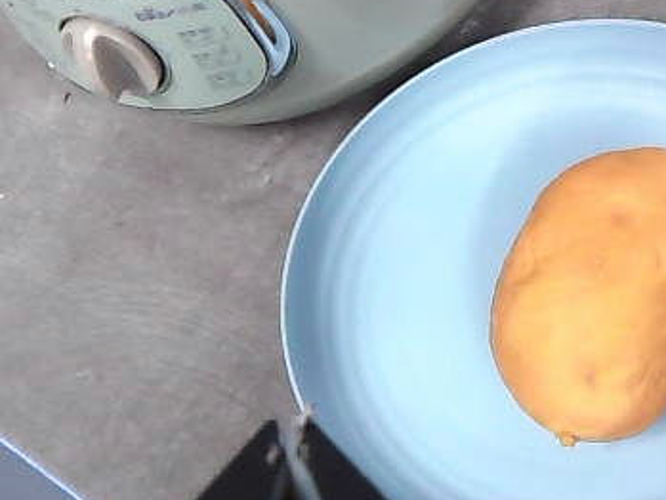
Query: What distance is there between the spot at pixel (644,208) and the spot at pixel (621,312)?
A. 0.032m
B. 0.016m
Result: A
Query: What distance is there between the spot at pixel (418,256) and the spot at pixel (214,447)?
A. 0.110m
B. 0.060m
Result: A
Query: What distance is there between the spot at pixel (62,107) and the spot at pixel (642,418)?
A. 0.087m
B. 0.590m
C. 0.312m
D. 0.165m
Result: C
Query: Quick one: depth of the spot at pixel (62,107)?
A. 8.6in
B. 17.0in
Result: B
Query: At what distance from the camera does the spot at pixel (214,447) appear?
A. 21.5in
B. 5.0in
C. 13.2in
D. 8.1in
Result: C
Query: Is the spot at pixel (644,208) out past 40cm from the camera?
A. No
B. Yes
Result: A
